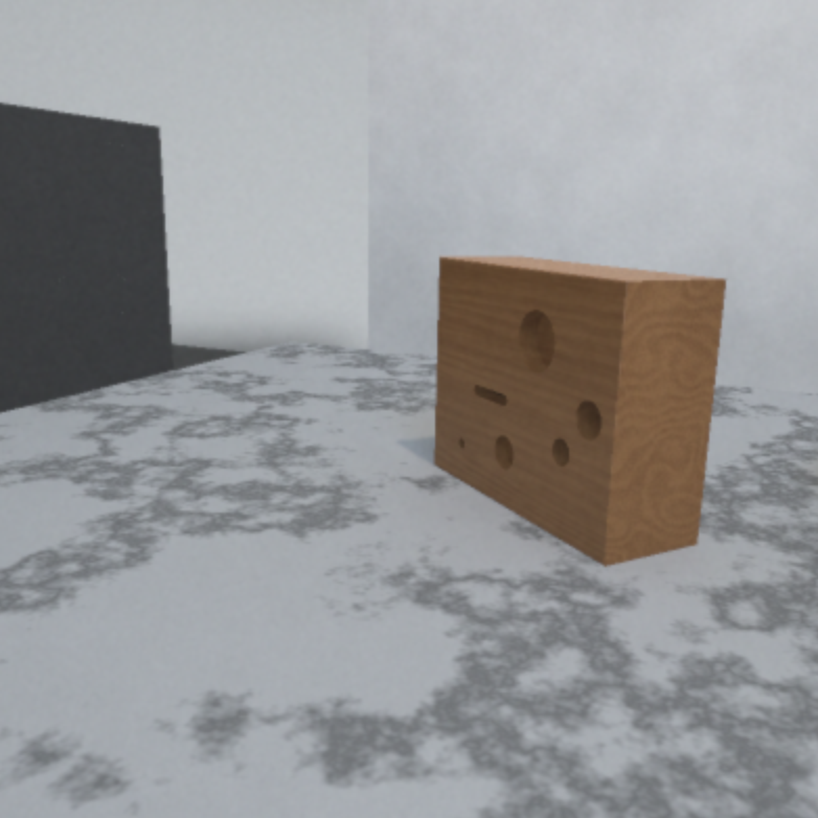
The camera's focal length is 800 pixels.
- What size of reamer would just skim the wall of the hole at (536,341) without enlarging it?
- 2.6 centimeters
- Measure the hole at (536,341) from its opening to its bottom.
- 1.0 centimeters
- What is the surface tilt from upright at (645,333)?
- 0 deg
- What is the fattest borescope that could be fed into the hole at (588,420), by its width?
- 1.5 centimeters
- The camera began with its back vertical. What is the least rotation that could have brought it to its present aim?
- 14 deg
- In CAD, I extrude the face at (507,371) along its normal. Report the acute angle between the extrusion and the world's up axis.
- 90 deg
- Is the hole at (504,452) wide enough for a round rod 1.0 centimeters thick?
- Yes
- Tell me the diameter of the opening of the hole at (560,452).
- 1.2 centimeters
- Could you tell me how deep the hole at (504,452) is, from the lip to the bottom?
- 0.6 centimeters
